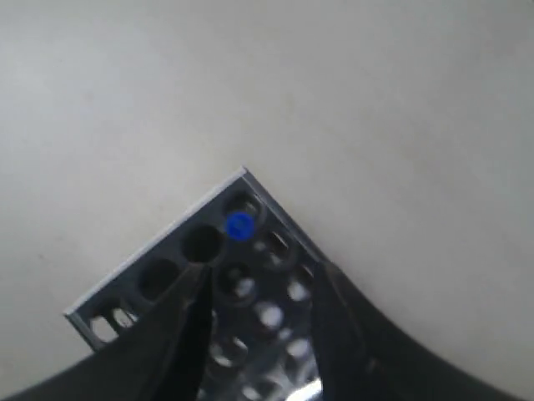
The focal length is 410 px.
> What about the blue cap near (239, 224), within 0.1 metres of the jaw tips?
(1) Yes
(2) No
(1) Yes
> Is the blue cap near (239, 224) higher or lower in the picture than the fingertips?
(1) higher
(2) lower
(1) higher
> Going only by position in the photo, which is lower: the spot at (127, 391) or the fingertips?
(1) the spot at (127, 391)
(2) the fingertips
(1) the spot at (127, 391)
